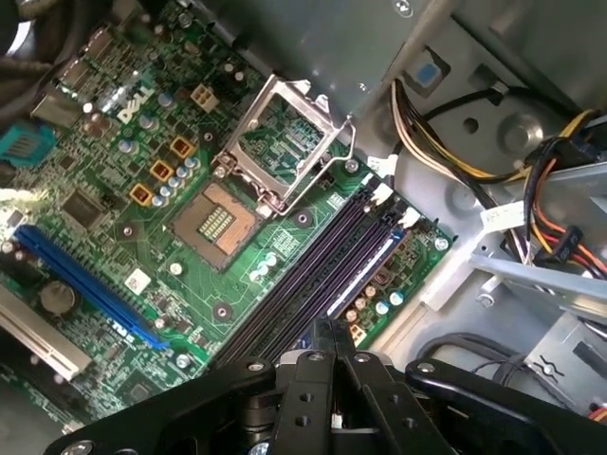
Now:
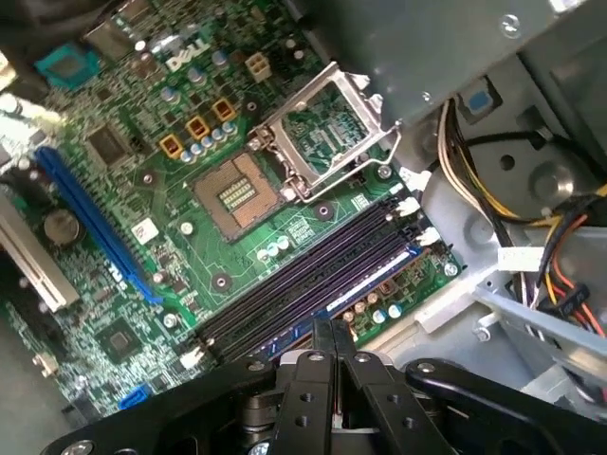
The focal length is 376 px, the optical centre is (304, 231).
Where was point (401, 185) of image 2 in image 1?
[371, 174]
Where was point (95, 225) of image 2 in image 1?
[88, 288]
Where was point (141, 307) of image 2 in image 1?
[152, 355]
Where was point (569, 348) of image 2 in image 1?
[572, 296]
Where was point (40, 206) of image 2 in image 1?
[33, 283]
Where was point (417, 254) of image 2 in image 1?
[401, 238]
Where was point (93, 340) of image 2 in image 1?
[115, 398]
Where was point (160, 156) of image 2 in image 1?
[134, 207]
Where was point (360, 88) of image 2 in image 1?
[304, 93]
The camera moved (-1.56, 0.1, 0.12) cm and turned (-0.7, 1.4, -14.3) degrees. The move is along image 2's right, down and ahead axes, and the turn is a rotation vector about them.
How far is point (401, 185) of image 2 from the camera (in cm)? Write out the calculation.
Same point in image 1: (371, 174)
Lens distortion: small
With the camera's turn undone = (371, 174) rotated by (0.7, -1.4, 14.3) degrees = (374, 187)
Shift in x = 374 - 401 = -27 px
Pixels from centre = 374 - 304 = 70 px
Depth = (focal length × move right - pixels from centre × move ahead) / shift = (376 × (-1.56) - 70 × 0.12) / (-27) = (-586.56 - 8.4) / (-27) = -594.96 / (-27) = 22.0 cm
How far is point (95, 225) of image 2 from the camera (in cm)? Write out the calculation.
Same point in image 1: (88, 288)
Lens distortion: small
With the camera's turn undone = (88, 288) rotated by (0.7, -1.4, 14.3) degrees = (69, 227)
Shift in x = 69 - 95 = -26 px
Pixels from centre = 69 - 304 = -235 px
Depth = (focal length × move right - pixels from centre × move ahead) / shift = (376 × (-1.56) - (-235) × 0.12) / (-26) = (-586.56 - (-28.2)) / (-26) = -558.36 / (-26) = 21.5 cm
